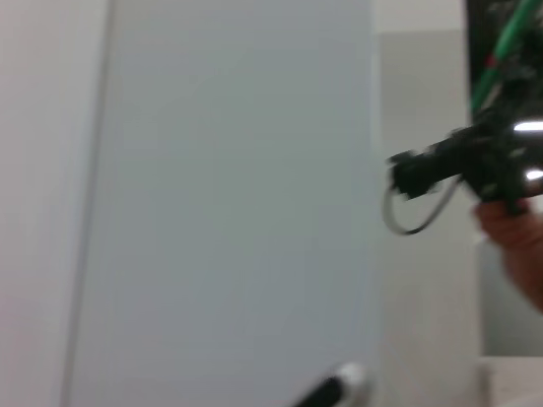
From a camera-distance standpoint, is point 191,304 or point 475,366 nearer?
point 191,304

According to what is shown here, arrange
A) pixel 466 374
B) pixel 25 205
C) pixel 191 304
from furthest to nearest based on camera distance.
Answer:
1. pixel 466 374
2. pixel 191 304
3. pixel 25 205

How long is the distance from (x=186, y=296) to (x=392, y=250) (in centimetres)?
121.1

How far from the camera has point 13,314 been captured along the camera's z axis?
67.5cm

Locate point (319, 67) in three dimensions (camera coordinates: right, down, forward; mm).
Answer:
(69, -197, 895)

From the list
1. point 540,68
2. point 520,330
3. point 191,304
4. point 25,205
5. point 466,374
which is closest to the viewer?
point 25,205

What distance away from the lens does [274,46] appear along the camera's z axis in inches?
35.87

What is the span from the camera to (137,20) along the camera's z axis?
947mm

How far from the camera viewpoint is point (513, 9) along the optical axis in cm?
493.4

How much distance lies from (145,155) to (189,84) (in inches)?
4.92

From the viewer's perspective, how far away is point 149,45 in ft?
3.063

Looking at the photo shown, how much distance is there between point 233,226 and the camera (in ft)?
2.763

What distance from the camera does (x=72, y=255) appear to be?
32.45 inches

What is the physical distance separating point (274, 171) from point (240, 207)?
0.230 feet

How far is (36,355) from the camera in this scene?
2.376 ft

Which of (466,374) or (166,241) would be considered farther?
(466,374)

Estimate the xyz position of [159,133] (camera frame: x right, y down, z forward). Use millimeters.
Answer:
(-162, -102, 892)

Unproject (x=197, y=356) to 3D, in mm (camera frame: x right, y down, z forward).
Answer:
(-96, 198, 801)

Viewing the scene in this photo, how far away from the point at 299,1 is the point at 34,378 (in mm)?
634

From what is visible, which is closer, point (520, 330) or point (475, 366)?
point (475, 366)

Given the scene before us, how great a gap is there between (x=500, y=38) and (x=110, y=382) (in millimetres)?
4535

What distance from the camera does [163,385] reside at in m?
0.796

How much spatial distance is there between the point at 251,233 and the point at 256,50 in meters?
0.279
